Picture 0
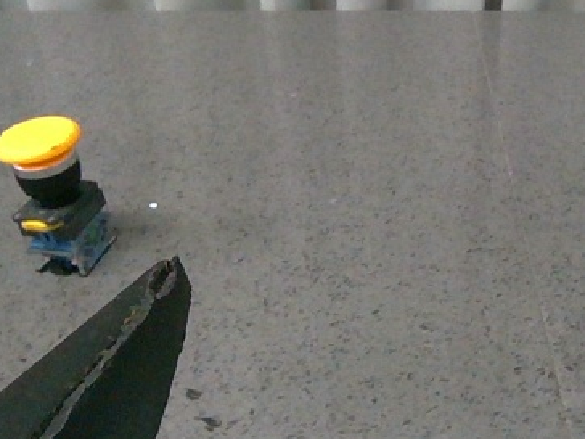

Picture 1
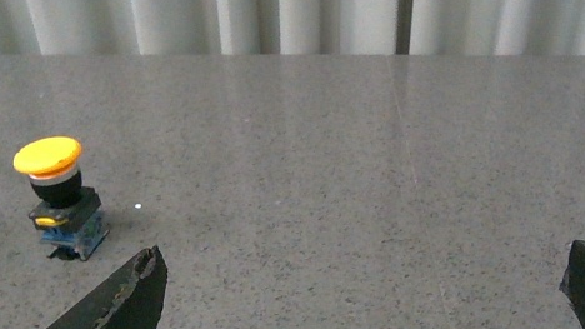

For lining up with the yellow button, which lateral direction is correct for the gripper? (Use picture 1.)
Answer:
left
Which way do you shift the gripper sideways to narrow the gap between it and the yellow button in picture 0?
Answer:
left
